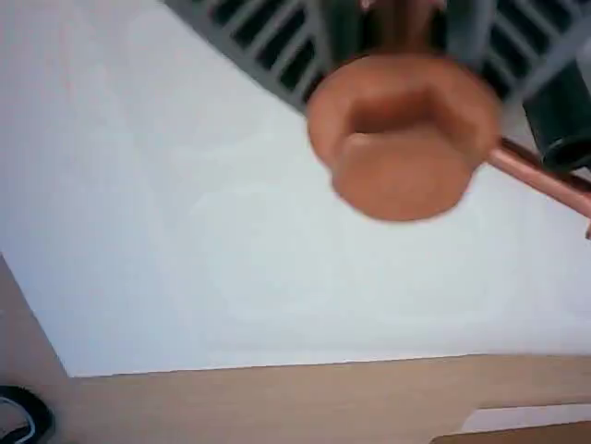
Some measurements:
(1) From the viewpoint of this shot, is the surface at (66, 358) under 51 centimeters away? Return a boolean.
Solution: True
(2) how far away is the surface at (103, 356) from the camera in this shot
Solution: About 21.4 centimeters
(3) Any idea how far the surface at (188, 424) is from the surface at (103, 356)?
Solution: About 5.6 centimeters
